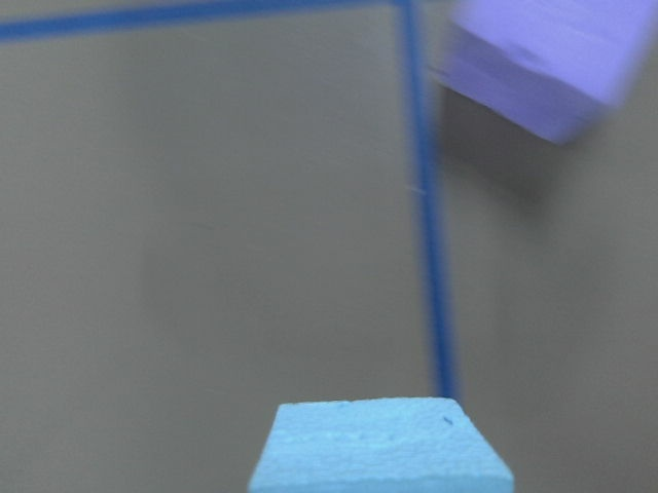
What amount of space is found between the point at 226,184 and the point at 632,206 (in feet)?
0.690

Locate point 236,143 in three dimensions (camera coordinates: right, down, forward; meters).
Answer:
(-0.049, -0.054, 0.253)

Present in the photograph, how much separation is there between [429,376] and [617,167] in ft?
0.474

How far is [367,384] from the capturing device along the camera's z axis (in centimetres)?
25.1

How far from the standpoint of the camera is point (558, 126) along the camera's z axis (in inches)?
8.53

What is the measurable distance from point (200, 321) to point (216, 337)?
1.2 cm

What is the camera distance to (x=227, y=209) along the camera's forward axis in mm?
253

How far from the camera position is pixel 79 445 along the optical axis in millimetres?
258

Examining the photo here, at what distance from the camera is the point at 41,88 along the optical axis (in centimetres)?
25.3

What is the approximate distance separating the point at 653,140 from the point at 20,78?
335 millimetres

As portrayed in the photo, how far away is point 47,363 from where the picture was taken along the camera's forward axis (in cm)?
25.4

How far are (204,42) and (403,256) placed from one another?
15.7 centimetres

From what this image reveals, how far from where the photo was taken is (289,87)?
253mm

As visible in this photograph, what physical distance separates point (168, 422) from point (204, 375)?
0.033 metres

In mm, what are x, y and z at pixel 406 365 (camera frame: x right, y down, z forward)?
(41, 63, 250)

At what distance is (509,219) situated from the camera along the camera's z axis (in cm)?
24.7

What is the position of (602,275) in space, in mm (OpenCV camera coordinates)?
(141, 16, 243)

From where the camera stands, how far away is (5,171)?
0.830 ft
